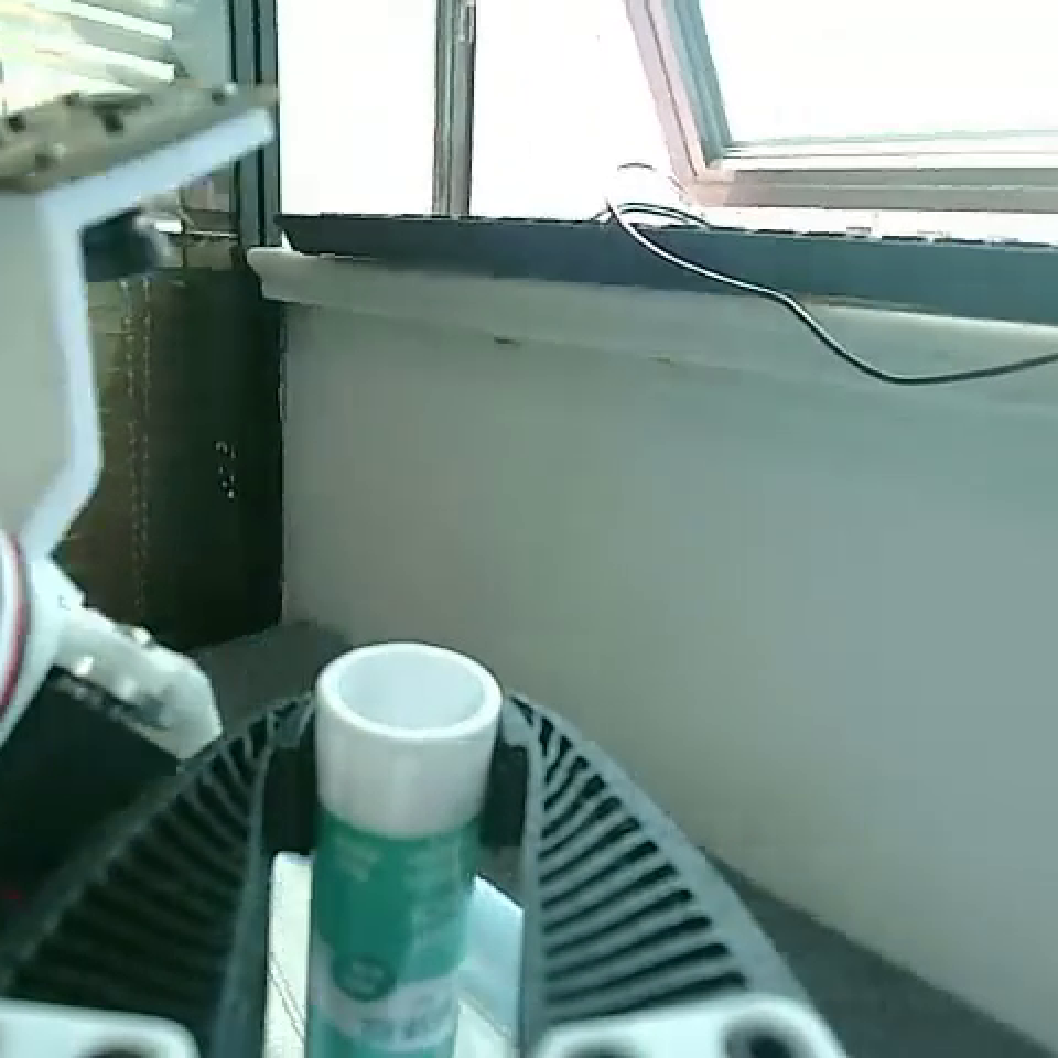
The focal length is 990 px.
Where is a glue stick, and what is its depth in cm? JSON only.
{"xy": [397, 884], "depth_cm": 11.3}
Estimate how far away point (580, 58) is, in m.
0.722
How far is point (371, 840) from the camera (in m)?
0.111
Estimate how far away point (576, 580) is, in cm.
50.7
